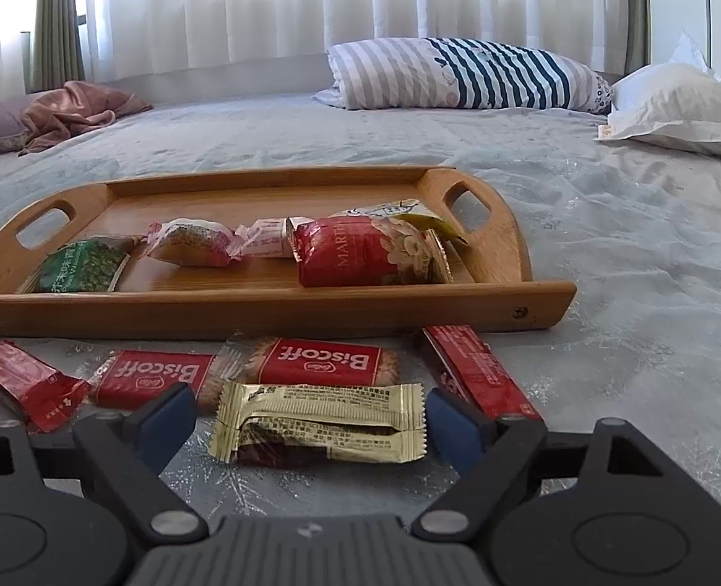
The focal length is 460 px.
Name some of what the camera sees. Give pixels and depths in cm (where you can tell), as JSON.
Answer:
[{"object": "pink cloth", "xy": [82, 110]}, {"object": "striped pillow", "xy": [465, 73], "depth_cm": 118.3}, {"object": "white pillow", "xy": [689, 120], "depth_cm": 73.9}]

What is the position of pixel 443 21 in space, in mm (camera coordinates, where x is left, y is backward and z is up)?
(-332, -1488, 1002)

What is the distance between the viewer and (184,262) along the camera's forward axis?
271 millimetres

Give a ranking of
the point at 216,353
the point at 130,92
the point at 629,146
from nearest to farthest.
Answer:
the point at 216,353 → the point at 629,146 → the point at 130,92

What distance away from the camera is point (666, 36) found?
1.214 metres

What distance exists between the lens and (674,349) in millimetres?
201

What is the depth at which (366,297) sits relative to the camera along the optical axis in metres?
0.213

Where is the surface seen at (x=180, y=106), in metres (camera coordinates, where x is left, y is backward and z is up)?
(0.634, -1.467, 0.669)

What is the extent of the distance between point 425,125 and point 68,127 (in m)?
0.902

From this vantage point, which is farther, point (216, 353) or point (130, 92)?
point (130, 92)

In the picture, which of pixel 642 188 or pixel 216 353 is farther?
pixel 642 188

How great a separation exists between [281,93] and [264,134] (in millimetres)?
958

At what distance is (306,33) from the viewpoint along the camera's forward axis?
149.9 cm

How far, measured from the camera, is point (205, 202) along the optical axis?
0.395 m

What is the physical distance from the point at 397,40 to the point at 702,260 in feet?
4.081

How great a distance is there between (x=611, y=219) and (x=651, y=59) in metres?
1.589

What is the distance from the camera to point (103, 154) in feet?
2.373

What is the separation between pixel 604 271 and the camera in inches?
10.98
